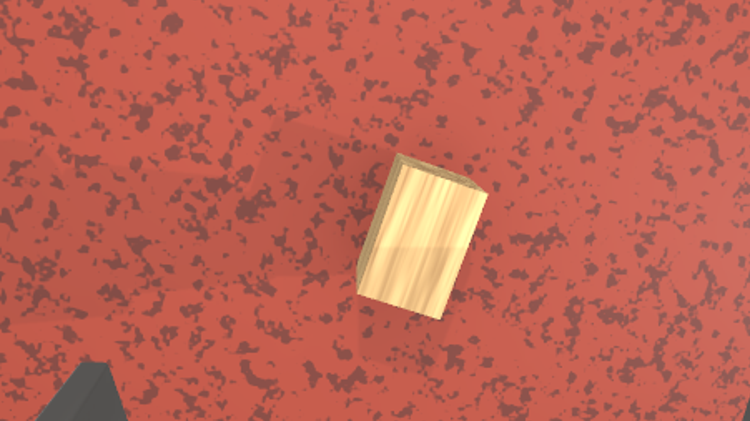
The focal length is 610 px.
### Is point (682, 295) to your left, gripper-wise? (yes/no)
No.

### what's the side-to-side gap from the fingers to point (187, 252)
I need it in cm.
5.4 cm left.

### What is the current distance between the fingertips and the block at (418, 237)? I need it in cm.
3.0 cm.

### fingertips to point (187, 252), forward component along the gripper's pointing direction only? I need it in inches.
1.5 in.

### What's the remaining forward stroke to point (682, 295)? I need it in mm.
46 mm.

